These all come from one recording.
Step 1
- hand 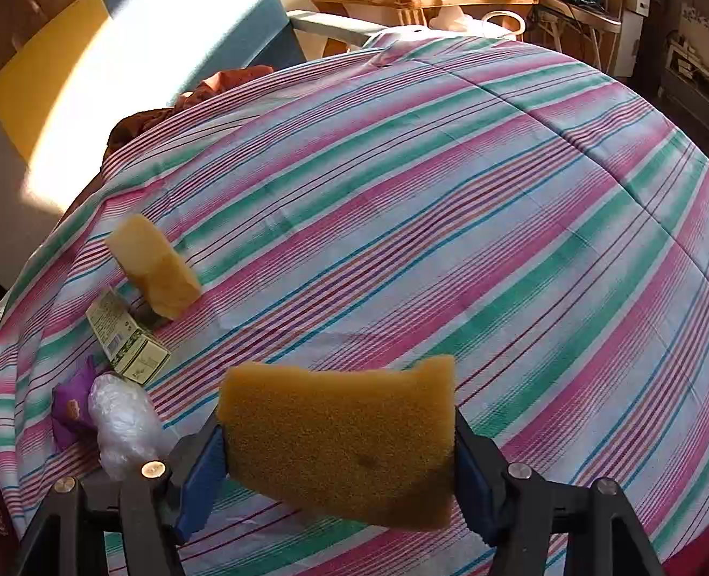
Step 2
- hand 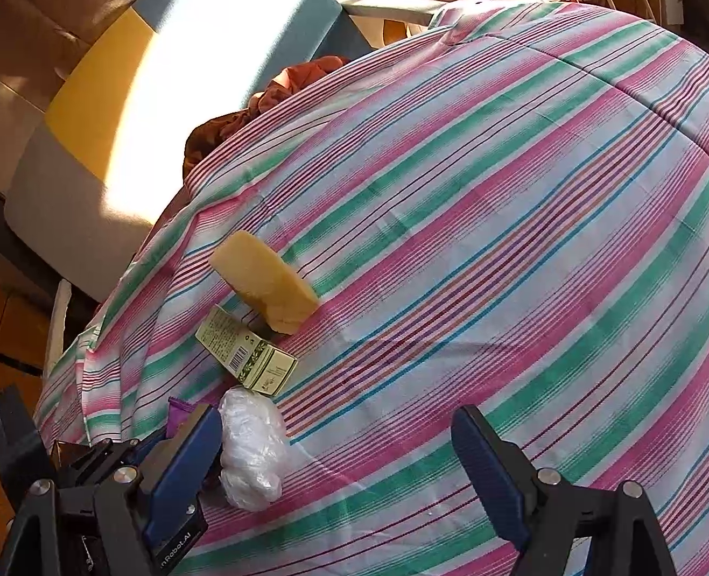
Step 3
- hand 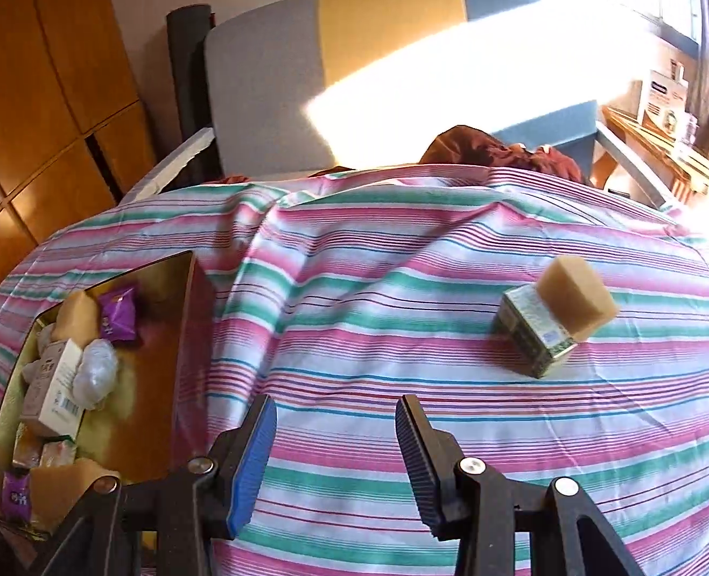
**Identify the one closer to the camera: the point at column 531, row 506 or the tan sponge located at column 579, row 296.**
The point at column 531, row 506

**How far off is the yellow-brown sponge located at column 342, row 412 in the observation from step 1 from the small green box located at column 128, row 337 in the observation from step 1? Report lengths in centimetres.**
15.5 centimetres

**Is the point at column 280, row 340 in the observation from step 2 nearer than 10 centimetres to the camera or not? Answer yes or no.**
No

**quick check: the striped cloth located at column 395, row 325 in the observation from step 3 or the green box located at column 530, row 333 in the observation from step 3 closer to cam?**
The green box

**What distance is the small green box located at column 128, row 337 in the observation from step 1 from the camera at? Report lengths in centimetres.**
16.6 centimetres

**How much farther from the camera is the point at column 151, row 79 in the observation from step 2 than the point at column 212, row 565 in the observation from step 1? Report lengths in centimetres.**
44.6 centimetres

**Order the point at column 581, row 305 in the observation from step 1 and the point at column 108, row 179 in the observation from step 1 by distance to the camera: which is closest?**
The point at column 581, row 305 in the observation from step 1

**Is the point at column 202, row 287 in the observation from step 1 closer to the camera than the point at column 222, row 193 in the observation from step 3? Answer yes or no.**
Yes

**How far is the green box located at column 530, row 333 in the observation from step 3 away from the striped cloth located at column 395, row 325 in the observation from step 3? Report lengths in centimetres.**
11.2 centimetres

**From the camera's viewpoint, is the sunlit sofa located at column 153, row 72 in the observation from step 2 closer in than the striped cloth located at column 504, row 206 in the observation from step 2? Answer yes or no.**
No

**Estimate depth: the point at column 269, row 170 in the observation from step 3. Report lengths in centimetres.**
95.3 centimetres

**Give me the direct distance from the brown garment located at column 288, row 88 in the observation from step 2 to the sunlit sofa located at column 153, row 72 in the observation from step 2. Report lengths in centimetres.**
42.2 centimetres

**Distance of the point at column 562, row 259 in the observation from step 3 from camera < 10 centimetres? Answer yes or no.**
No

